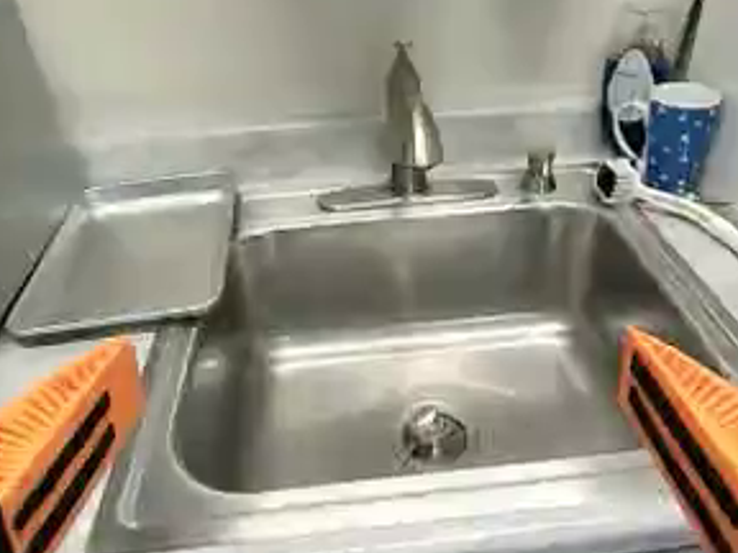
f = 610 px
1. Would a hand coming straight in from the left edge of the frame pass the dotted blue cup's horizontal position before reaching the faucet's?
[A] yes [B] no
B
2. If the photo is rotated 180 degrees, on which side of the dotted blue cup does the faucet appear, left or right?
[A] right [B] left
A
3. If the image were rotated a full 360 degrees, which side would the tray at (137, 252) be on, right or left?
[A] right [B] left
B
